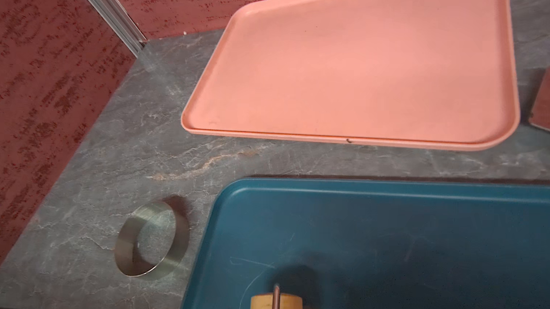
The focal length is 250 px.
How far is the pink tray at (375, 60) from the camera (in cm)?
31.5
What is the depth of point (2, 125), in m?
0.42
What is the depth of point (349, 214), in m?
0.23
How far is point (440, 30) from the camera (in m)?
0.29
